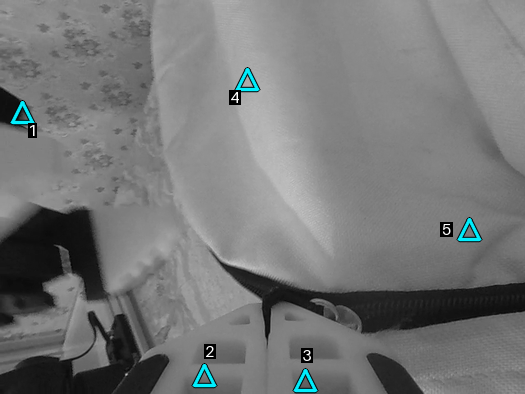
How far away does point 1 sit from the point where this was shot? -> I'd say 19.6 cm.
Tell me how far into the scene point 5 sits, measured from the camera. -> Its depth is about 12.4 cm.
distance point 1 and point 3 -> approx 22.6 cm
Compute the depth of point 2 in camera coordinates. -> Depth: 5.8 cm.
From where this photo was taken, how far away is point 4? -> It's roughly 15.6 cm from the lens.
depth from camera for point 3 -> About 5.9 cm from the camera.
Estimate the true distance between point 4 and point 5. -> My estimate is 11.7 cm.
